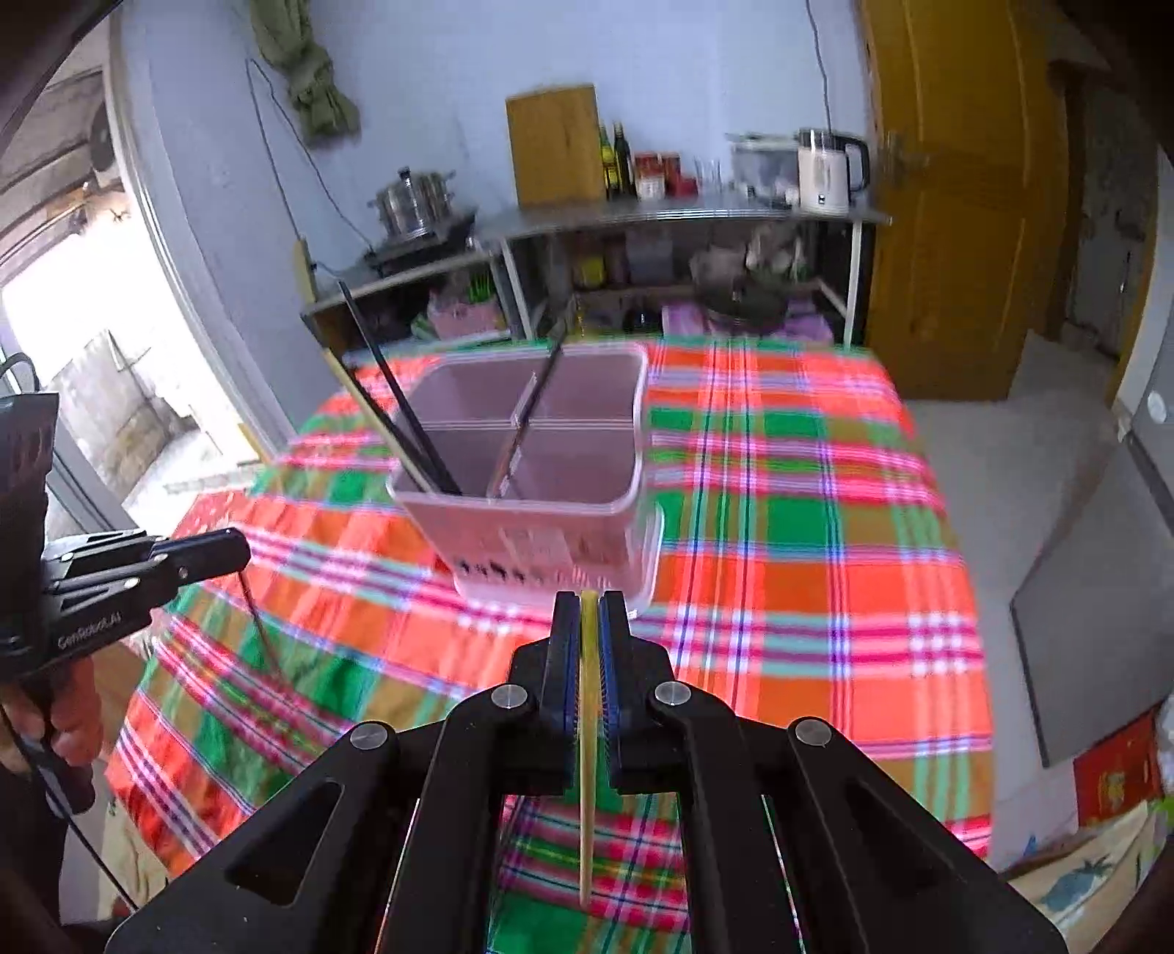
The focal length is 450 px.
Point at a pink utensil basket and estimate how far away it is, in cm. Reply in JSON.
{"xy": [577, 518], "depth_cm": 22.3}
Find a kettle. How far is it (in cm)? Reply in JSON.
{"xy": [825, 187], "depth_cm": 86.2}
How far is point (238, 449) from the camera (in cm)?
166.5
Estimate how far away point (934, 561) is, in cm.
24.8
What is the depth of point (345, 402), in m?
0.59
